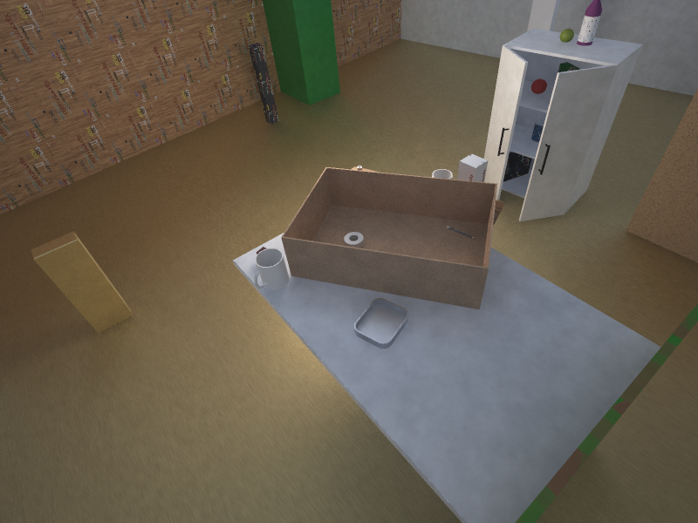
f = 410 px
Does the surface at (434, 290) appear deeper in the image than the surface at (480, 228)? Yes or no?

No.

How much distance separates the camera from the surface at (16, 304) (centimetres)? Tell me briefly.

Looks like 224cm.

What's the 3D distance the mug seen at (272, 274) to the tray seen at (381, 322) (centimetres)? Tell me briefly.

It's about 37cm.

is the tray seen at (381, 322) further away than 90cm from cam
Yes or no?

Yes.

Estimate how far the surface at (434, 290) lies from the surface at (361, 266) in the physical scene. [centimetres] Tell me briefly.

Roughly 23cm in a straight line.

